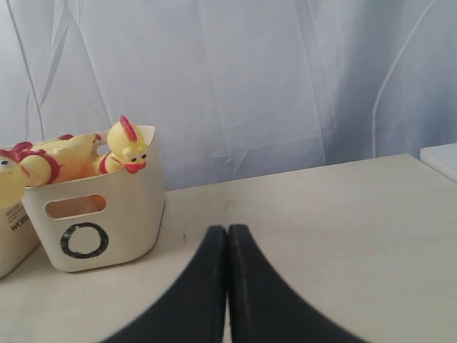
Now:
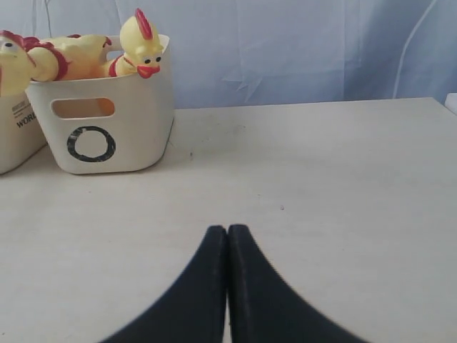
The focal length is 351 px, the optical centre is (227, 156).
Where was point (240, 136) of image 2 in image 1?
[231, 212]
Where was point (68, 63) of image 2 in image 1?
[60, 166]
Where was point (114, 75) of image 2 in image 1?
[104, 171]
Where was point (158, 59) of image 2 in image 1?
[143, 156]
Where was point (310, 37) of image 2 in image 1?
[285, 111]
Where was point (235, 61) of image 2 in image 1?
[219, 139]
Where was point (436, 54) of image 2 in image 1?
[404, 113]
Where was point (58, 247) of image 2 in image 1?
out of view
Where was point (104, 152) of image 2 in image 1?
[98, 247]
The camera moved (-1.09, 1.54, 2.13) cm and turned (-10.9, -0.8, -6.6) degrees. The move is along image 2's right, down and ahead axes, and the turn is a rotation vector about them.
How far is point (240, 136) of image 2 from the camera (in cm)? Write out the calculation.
In image 1: (231, 212)
Lens distortion: small
Without the rotation = (231, 212) rotated by (10.9, 0.8, 6.6) degrees = (233, 145)
Shift in y = 145 - 136 = 9 px, too small to triangulate
Depth: about 58.6 cm
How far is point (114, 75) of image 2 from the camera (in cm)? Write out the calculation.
In image 1: (104, 171)
Lens distortion: small
Without the rotation = (104, 171) rotated by (10.9, 0.8, 6.6) degrees = (111, 90)
Shift in y = 90 - 75 = 15 px
Pixels from centre = 90 - 156 = -66 px
Depth = (focal length * move down - pixels from centre * move ahead) / shift = (351 * 1.54 - (-66) * 2.13) / 15 = (540.54 - (-140.58)) / 15 = 681.12 / 15 = 45.4 cm
